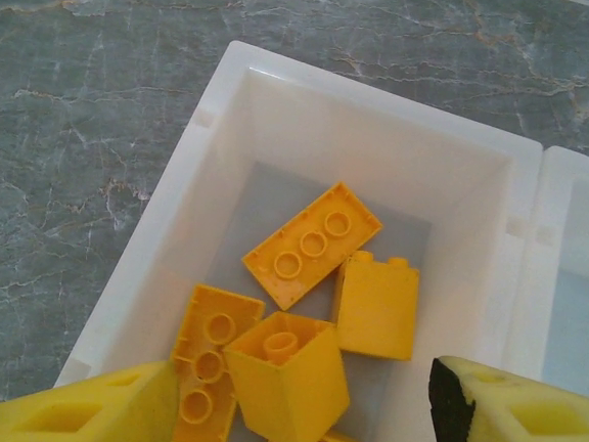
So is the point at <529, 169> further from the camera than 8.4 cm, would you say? yes
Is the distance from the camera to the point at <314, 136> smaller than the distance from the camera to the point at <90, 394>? no
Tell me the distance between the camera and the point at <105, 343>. Depth: 11.9 cm.
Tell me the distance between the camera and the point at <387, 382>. Roughly 18.4 cm from the viewpoint.
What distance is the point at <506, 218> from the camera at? About 13.2 cm from the camera.
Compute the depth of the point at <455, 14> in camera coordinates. Looks like 26.1 cm.
